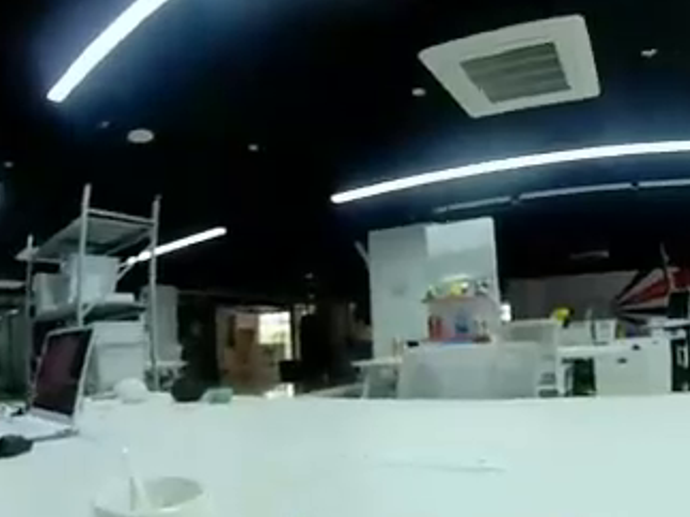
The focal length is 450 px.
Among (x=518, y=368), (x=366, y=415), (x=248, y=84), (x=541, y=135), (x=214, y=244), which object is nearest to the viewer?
(x=366, y=415)

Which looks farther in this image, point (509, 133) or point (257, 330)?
point (257, 330)

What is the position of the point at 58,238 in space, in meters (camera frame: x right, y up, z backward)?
(-2.127, 0.232, -2.859)

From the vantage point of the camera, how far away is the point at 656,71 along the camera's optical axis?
2433 millimetres

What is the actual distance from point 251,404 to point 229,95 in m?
2.537

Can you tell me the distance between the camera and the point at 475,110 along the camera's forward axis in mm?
2927

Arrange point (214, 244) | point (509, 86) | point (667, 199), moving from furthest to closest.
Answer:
1. point (214, 244)
2. point (667, 199)
3. point (509, 86)

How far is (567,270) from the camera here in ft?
15.676

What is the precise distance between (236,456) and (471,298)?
12.653ft

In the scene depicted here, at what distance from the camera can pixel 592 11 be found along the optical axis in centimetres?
207.2

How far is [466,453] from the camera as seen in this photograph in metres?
0.612

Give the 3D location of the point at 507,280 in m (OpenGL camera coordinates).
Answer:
(1.926, -0.243, -5.138)

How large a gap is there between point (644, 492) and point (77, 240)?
3.421m

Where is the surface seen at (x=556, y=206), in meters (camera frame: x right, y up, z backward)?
(2.490, 0.692, -4.974)

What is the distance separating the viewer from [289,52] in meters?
2.736

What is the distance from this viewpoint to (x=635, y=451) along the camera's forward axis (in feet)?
1.601

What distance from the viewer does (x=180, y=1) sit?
7.063 feet

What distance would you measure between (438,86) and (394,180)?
1544mm

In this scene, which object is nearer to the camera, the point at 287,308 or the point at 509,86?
the point at 509,86

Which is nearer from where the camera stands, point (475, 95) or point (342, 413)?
point (342, 413)

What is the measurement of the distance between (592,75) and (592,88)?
162 mm

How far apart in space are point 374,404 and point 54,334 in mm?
963

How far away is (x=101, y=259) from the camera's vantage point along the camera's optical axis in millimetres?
2962
